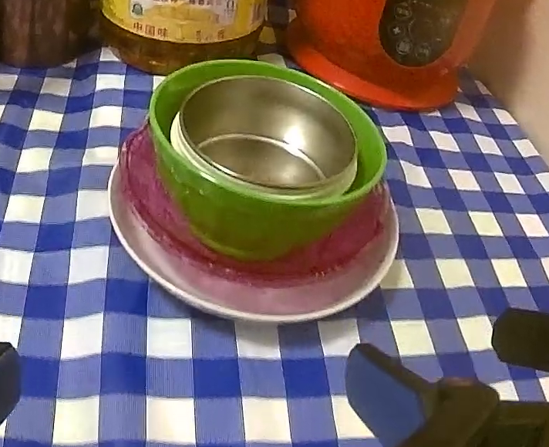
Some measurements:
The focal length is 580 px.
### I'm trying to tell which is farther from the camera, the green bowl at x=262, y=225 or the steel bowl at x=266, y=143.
steel bowl

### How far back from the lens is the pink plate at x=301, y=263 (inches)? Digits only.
13.8

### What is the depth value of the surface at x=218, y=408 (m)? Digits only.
0.319

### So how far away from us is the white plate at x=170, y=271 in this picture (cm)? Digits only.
33.8

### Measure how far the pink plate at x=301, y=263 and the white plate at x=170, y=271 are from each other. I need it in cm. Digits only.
7.9

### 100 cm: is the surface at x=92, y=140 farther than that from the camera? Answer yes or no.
No

